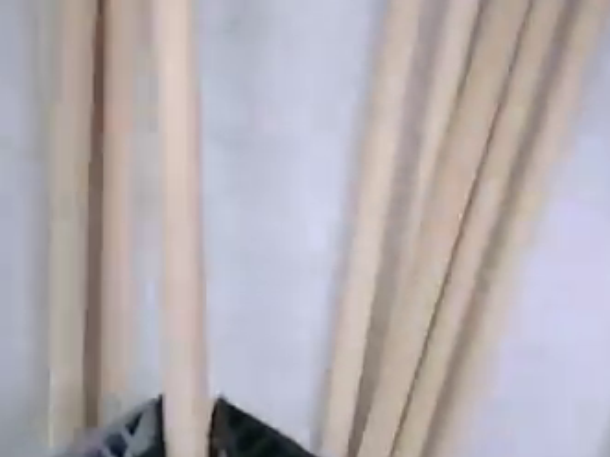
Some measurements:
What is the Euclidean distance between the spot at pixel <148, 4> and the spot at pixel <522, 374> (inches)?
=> about 3.8 inches
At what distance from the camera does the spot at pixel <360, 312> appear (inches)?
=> about 6.0 inches
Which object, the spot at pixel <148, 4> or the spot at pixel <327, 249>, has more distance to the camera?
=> the spot at pixel <327, 249>
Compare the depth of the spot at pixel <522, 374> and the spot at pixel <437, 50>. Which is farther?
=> the spot at pixel <522, 374>
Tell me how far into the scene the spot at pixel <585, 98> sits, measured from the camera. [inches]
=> about 5.6 inches
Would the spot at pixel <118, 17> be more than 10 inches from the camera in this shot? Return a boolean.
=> false
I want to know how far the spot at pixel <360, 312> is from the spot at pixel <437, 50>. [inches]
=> about 1.8 inches
